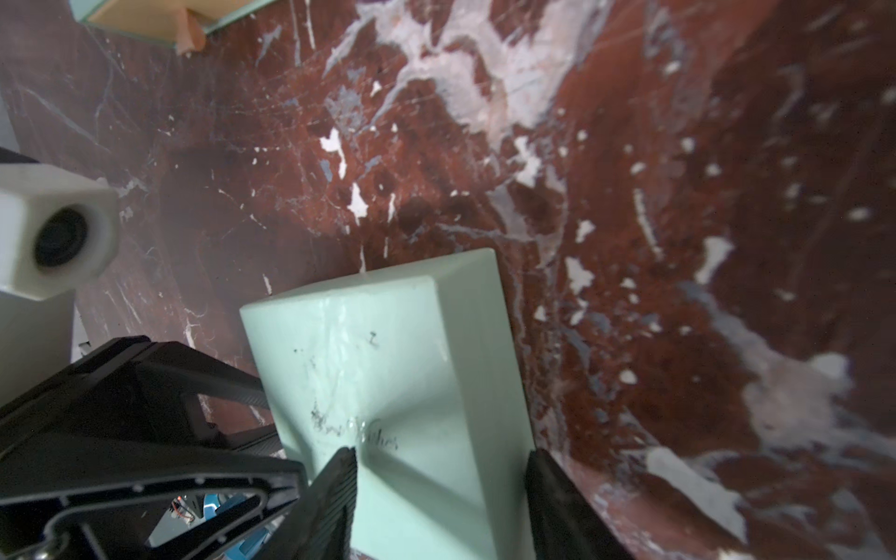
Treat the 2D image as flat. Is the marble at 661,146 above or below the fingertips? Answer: In the 2D image, the marble at 661,146 is above the fingertips.
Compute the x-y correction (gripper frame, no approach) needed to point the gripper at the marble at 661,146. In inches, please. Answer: Go 1.9 in right and 3.2 in up.
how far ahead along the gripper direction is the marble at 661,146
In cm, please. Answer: The marble at 661,146: 1.4 cm.
